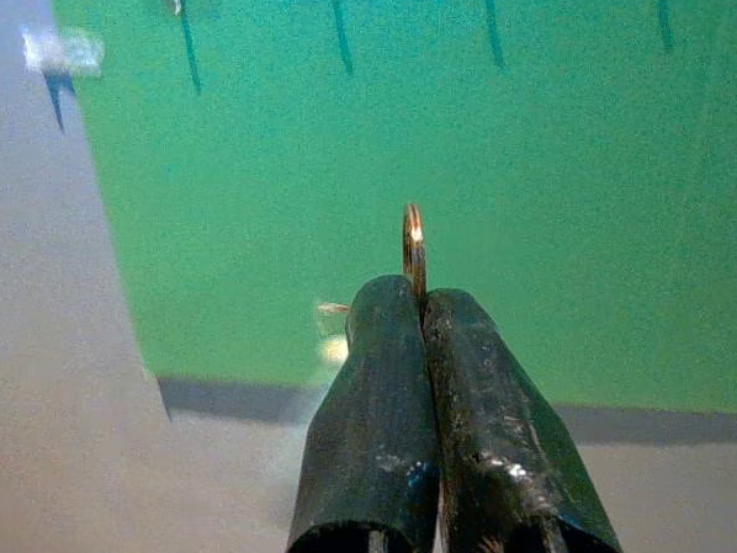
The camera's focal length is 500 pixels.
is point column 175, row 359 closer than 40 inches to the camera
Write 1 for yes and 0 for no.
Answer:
1
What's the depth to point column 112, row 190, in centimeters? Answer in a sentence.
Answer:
Looking through the camera, point column 112, row 190 is about 39 centimeters away.
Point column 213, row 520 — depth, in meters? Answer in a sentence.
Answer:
Measured from the camera, point column 213, row 520 is 0.52 meters away.
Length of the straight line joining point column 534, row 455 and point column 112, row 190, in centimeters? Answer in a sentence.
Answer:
Point column 534, row 455 and point column 112, row 190 are 41 centimeters apart.
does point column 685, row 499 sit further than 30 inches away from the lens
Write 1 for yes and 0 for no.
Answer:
0
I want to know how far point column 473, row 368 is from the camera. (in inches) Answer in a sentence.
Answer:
Point column 473, row 368 appears at a camera distance of 3 inches.
